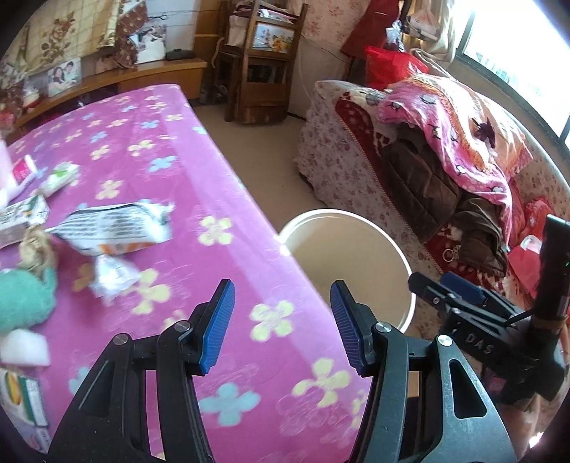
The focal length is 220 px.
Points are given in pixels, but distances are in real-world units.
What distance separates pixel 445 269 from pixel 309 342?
0.508m

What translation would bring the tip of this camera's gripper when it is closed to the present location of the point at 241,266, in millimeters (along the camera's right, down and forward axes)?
(-39, -3, 72)

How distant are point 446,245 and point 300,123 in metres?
1.382

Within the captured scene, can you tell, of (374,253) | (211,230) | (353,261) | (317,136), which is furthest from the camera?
(317,136)

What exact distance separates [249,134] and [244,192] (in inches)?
43.87

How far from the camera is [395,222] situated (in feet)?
1.985

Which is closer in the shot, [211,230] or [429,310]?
[211,230]

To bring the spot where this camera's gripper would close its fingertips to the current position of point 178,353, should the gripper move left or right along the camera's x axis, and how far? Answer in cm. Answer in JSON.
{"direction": "left", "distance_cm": 3.5}

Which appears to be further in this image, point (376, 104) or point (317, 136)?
point (317, 136)

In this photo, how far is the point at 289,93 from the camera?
1247mm

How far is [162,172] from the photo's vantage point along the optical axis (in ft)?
0.837

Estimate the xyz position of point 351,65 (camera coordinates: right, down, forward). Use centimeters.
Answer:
(47.3, -115.2, 113.0)

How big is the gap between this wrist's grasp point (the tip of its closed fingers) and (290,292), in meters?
0.070

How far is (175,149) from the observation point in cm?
29.1

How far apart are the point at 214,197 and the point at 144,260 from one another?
11.0 centimetres

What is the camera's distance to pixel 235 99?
3.821ft

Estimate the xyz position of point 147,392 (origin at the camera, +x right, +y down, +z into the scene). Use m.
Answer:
(-0.104, 0.122, 0.111)

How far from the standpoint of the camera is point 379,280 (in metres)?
0.425

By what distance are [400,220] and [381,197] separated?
0.098 metres

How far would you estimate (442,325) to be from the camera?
105 millimetres

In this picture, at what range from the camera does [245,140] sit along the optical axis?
1172 mm

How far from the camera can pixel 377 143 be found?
585 mm

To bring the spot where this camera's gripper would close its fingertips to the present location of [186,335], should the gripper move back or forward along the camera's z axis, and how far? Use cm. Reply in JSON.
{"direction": "back", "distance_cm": 6.0}

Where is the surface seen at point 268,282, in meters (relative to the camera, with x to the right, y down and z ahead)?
(-0.013, 0.046, 0.198)

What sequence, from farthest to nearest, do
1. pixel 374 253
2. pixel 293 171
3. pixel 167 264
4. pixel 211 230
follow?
pixel 293 171
pixel 374 253
pixel 211 230
pixel 167 264

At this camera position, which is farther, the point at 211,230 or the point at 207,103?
the point at 207,103

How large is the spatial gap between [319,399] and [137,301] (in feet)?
0.572
